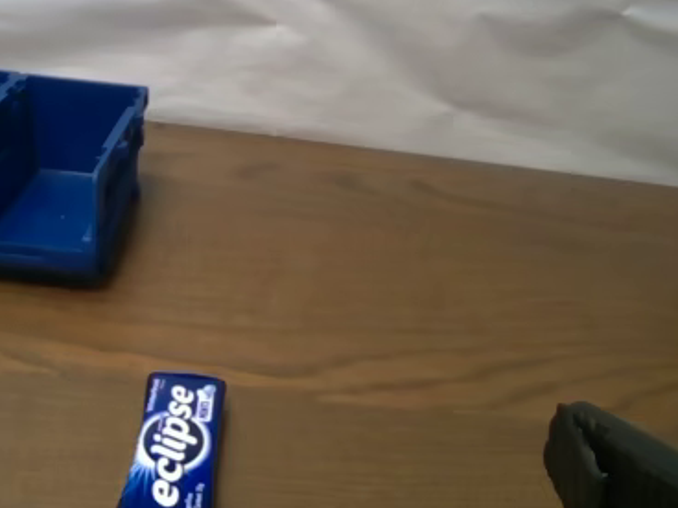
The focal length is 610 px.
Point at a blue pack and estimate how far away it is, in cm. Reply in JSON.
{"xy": [168, 497], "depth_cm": 24.2}
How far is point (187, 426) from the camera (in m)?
0.271
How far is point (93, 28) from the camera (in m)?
0.569
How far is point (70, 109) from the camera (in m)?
0.473
